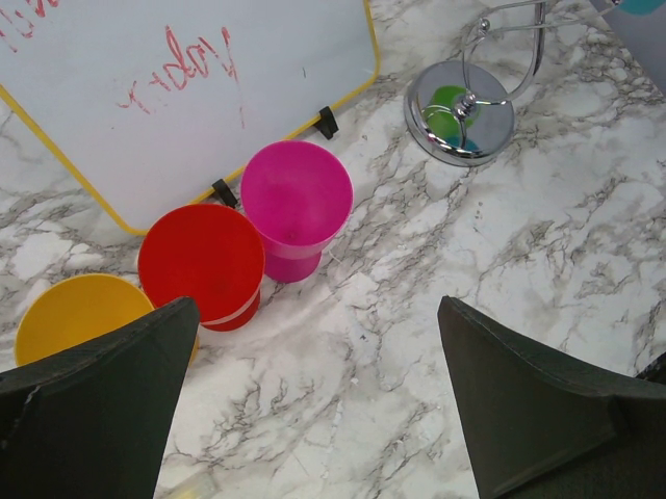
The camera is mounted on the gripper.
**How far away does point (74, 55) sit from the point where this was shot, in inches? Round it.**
The depth is 12 in.

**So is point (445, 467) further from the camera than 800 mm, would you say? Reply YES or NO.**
NO

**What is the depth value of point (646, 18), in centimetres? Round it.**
That's 60 cm.

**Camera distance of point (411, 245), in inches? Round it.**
Around 19 in.

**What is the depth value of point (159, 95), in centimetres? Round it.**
Approximately 36 cm.

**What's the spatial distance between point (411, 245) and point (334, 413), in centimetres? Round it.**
It comes to 21 cm.

